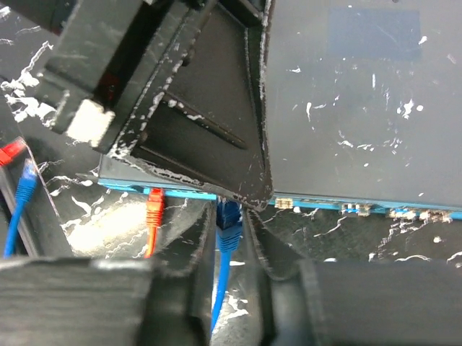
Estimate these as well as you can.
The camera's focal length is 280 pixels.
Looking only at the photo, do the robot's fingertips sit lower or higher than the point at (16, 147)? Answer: Lower
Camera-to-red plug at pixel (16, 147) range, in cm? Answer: 27.9 centimeters
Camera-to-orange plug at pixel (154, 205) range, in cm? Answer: 24.1 centimeters
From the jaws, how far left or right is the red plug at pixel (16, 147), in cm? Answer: Left: 21.4 centimeters
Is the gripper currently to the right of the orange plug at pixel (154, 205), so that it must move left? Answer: Yes
